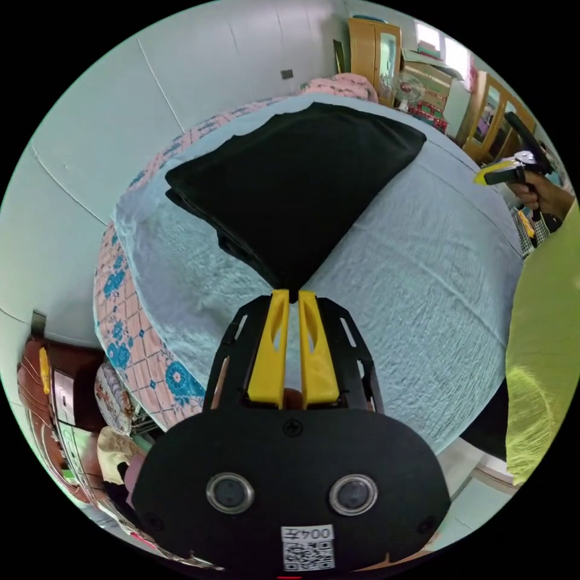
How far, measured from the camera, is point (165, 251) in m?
0.26

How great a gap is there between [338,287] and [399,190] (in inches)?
9.68

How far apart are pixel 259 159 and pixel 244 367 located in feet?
1.21

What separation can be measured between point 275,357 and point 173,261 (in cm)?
27.5

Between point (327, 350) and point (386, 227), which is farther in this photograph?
point (386, 227)

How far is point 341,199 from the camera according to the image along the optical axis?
0.774ft

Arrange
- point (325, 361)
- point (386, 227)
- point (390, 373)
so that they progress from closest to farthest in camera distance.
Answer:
point (325, 361), point (390, 373), point (386, 227)

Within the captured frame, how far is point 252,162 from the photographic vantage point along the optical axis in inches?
10.72

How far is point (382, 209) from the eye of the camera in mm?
242

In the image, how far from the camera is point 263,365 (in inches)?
2.81

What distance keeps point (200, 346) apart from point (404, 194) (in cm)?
42.1

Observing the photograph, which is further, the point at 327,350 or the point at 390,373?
the point at 390,373

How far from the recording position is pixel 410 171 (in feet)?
0.89

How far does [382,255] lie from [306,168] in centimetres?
20.1

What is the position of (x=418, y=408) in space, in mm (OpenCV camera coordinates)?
(160, 145, 151)

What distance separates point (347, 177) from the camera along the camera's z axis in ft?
0.81

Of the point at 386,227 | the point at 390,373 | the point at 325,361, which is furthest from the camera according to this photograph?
the point at 386,227

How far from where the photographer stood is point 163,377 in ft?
0.65

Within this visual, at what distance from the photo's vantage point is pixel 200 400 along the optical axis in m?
0.18

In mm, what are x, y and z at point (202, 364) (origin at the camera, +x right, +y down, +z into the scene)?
(-109, 85, 180)

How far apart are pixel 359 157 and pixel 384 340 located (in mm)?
341

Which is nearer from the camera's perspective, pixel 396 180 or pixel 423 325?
pixel 423 325

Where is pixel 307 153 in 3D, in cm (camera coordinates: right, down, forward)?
(3.0, -28.0, 27.1)
